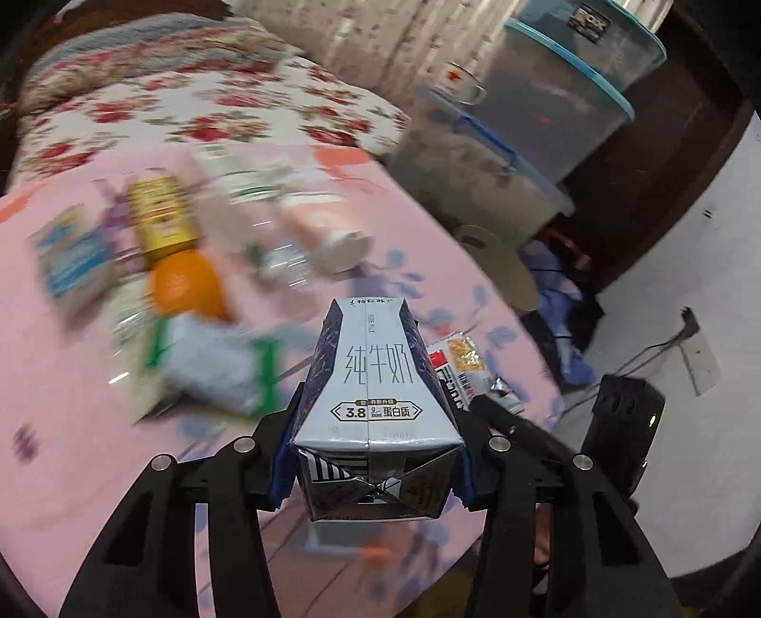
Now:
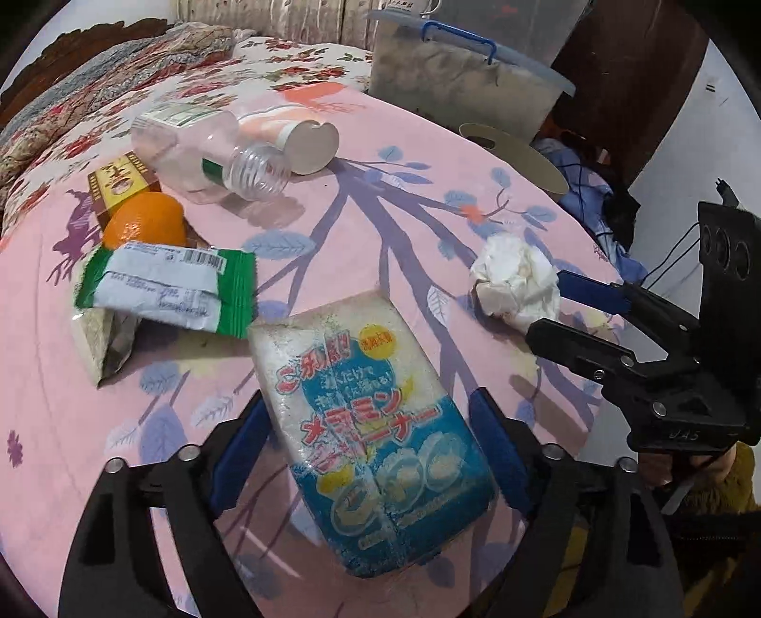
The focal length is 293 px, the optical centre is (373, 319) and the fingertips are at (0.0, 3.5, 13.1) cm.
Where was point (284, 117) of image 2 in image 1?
[326, 210]
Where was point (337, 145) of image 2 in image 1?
[364, 253]
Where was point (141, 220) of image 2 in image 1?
[188, 283]
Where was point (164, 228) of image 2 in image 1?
[207, 298]
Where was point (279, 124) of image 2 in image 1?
[326, 227]
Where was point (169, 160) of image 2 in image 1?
[216, 219]
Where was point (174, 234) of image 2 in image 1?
[215, 305]
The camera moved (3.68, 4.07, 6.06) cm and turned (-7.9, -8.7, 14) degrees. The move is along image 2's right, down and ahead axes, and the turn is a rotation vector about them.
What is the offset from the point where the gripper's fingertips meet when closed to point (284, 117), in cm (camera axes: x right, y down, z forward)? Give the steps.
In image 1: (326, 210)
Lens distortion: too large to triangulate
Estimated depth: about 20.0 cm
Right of the camera: about -7.6 cm
Down from the camera: about -17.4 cm
From the fingertips = (right, down, depth) - fingertips = (-7.6, -17.4, 20.0) - (0.0, 3.5, 13.1) = (-7.6, -20.9, 6.9) cm
Between the fingers? no
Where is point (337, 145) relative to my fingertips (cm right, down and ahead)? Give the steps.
In image 1: (364, 253)
Lens distortion: too large to triangulate
Estimated depth: about 21.5 cm
Right of the camera: about -3.0 cm
Down from the camera: about -14.8 cm
From the fingertips = (right, down, depth) - fingertips = (-3.0, -14.8, 21.5) - (0.0, 3.5, 13.1) = (-3.0, -18.3, 8.4) cm
Between the fingers? no
